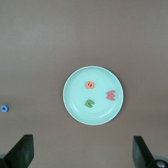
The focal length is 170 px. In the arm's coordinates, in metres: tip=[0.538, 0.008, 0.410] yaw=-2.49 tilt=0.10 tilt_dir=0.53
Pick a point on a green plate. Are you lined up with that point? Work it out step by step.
Green plate: at (79, 114)
Where the gripper would land: (103, 82)
Offset right in the picture ~ -0.082 m
Offset up in the picture ~ -0.110 m
Picture right, in the arm's axes = (cos(yaw), sin(yaw)) = (cos(-2.49), sin(-2.49)) = (-0.795, -0.606)
Picture up, in the arm's axes = (-sin(yaw), cos(yaw)) = (0.606, -0.795)
Move = offset right * picture right + offset up * picture up = -0.082 * (-0.795, -0.606) + (-0.110) * (0.606, -0.795) = (-0.001, 0.137) m
Target = tip + move = (0.538, 0.008) + (-0.001, 0.137) = (0.537, 0.145) m
Distance to move = sqrt((-0.001)**2 + 0.137**2) = 0.137 m
Lined up (within 0.02 m)? 0.137 >= 0.02, so no
